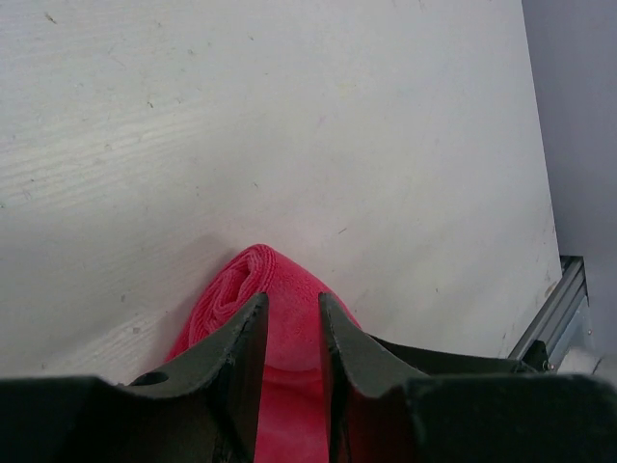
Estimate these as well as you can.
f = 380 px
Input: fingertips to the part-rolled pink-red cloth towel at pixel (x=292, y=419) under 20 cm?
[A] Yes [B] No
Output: A
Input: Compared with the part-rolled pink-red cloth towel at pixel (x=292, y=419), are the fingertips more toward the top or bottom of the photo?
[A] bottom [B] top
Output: B
